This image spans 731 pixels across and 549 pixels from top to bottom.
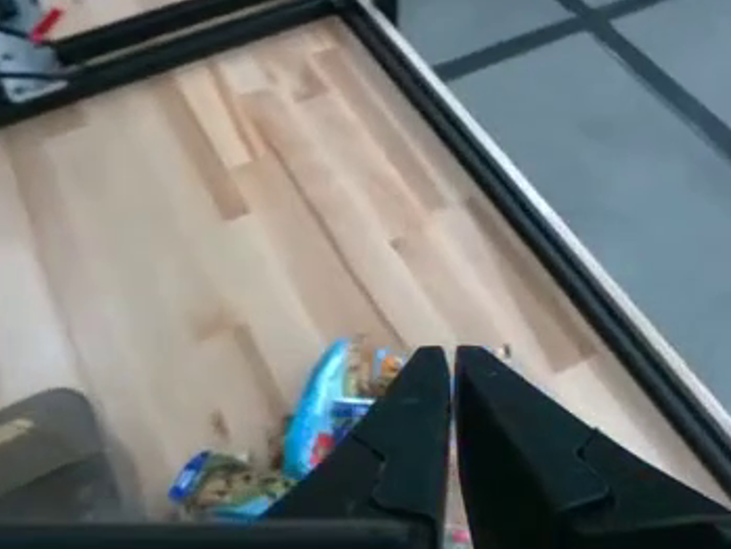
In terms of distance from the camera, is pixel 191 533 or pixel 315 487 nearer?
pixel 191 533

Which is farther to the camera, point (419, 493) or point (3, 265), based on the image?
point (3, 265)

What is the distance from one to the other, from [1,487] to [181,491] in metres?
0.121

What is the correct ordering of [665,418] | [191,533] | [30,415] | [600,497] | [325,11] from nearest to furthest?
1. [191,533]
2. [600,497]
3. [30,415]
4. [665,418]
5. [325,11]

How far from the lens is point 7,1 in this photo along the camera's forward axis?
2.250 feet

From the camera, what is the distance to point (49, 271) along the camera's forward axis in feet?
1.825

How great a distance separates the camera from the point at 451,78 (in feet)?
6.289

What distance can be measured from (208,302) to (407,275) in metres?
0.157

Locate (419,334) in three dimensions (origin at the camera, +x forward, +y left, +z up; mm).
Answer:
(518, -42, -45)

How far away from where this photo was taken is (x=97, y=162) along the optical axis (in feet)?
2.028

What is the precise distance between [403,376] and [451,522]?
372 millimetres

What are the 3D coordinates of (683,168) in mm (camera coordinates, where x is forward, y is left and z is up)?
(1714, -821, 272)

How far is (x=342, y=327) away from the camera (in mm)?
522

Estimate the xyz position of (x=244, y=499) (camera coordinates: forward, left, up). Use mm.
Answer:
(416, 72, -135)

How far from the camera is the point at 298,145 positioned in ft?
2.048

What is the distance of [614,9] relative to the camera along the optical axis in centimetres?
206.7

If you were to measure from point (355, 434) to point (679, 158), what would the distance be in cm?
187.6

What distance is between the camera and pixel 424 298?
0.534 metres

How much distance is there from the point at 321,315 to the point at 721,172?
60.56 inches

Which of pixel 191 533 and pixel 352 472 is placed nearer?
pixel 191 533

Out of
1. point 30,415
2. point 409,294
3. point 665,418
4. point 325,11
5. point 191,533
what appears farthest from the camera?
point 325,11

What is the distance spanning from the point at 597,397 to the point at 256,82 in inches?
16.94

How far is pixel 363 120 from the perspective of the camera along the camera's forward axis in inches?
25.17
